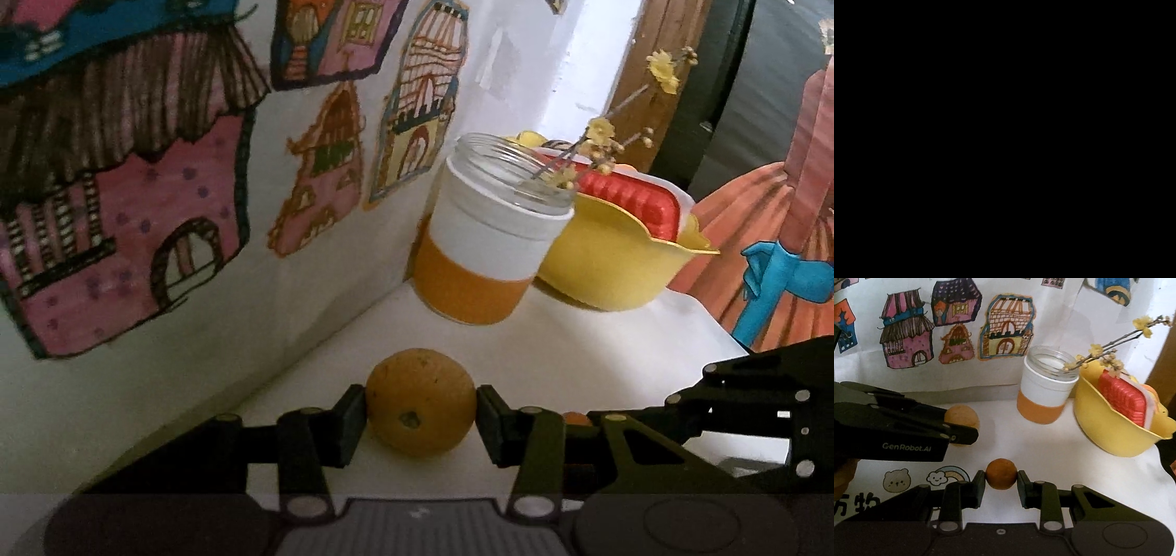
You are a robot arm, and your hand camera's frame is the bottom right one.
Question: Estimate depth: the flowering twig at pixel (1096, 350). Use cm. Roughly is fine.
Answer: 20

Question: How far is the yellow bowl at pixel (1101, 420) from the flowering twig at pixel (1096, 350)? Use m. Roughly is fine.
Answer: 0.10

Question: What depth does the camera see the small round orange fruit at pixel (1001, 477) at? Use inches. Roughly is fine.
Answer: 5

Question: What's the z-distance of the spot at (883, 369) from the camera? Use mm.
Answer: 206

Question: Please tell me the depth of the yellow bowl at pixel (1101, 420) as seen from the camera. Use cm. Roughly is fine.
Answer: 23

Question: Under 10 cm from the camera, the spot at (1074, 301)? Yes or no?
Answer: No

